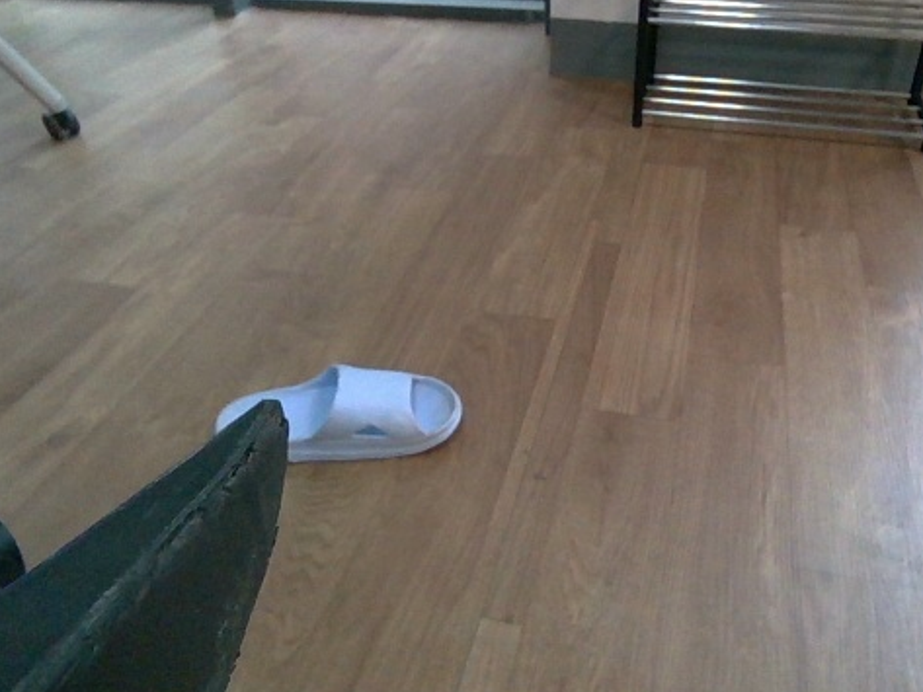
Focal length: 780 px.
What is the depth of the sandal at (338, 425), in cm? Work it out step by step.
True span ≈ 8.9 cm
Endpoints: (336, 365), (340, 460)
Apparent span = sqrt((340 - 336)^2 + (460 - 365)^2) = 95 px
Distance = focal length * true span / apparent span = 780 * 8.9 / 95 = 73.1 cm
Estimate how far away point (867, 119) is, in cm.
140.8
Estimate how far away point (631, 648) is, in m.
0.597
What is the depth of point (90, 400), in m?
0.822
